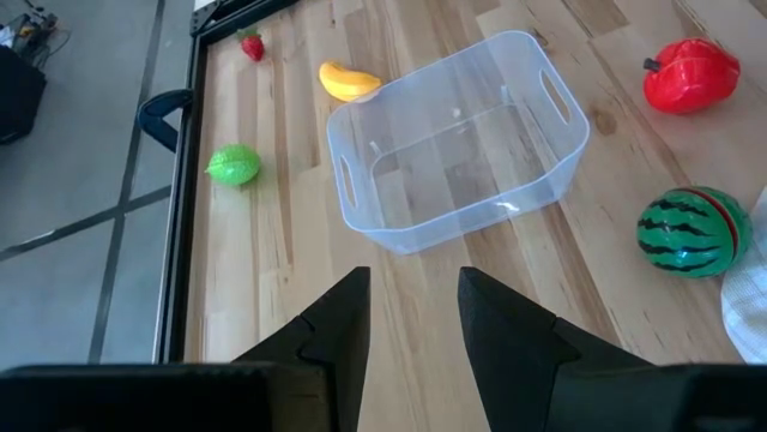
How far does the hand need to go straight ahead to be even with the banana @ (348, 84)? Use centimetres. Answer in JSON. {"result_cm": 38.9}
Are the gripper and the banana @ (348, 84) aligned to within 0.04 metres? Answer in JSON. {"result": false}
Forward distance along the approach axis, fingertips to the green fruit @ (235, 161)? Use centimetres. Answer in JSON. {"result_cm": 34.9}
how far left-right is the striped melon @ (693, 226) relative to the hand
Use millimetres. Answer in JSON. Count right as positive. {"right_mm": 187}
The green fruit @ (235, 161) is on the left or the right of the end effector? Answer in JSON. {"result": "left"}
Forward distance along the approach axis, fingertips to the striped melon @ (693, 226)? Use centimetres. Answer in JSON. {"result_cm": 13.6}
